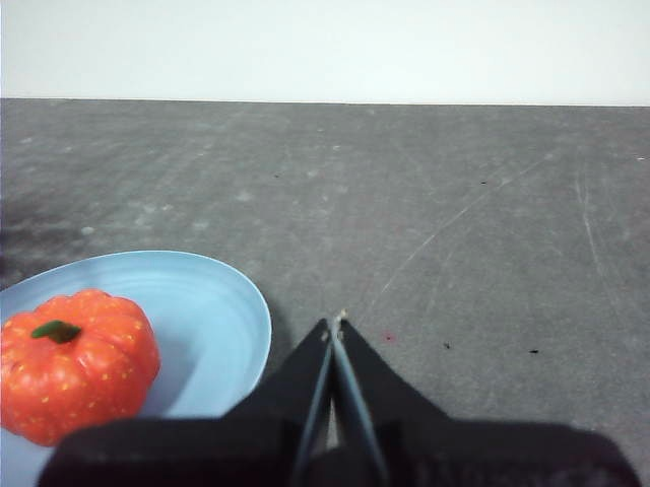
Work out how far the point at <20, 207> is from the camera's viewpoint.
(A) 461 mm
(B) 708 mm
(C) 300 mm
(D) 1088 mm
A
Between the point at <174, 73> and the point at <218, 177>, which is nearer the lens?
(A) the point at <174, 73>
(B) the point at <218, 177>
B
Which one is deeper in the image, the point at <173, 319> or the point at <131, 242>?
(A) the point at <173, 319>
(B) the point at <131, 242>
B
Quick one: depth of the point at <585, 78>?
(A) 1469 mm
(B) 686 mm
B
